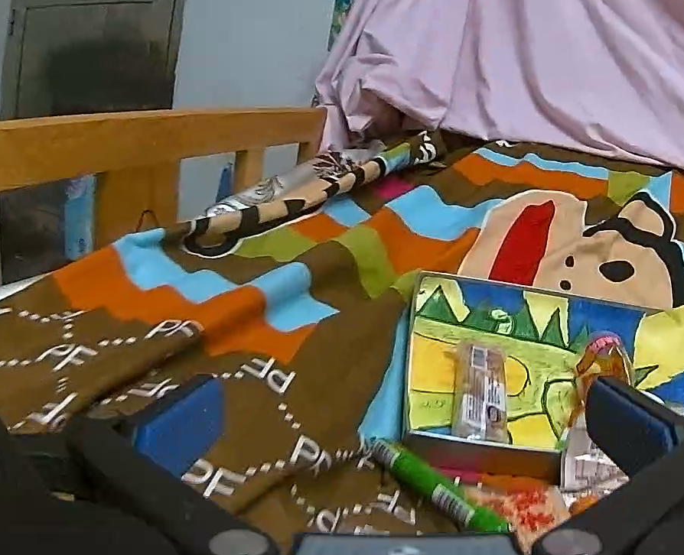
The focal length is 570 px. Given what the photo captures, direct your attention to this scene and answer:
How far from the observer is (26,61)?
67.29 inches

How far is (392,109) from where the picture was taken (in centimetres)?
91.5

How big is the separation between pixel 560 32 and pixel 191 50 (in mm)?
977

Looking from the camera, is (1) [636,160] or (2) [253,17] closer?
(1) [636,160]

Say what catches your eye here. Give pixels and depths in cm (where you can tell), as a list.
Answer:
- red-speckled packet (517, 512): 32.6 cm
- shallow box (441, 325): 57.0 cm
- green tube (441, 493): 33.1 cm
- clear-wrapped snack bar (480, 386)
- wooden rail (20, 157): 40.7 cm
- pink sheet (670, 57): 75.3 cm

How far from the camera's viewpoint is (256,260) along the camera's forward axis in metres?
0.56

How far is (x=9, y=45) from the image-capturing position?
1.73 metres

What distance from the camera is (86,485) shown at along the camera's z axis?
0.09m

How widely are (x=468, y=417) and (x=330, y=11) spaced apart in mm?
1103

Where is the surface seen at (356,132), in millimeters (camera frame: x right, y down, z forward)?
(21, -240, 923)

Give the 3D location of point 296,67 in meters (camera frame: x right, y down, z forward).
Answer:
(-0.117, -0.503, 1.301)

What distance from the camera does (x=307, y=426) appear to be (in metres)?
0.35

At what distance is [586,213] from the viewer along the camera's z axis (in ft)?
2.25

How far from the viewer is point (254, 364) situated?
366 mm

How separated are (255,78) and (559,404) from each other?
114.9 cm

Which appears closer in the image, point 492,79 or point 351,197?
point 351,197

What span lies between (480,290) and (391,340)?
161mm

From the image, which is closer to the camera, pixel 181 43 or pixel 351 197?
pixel 351 197
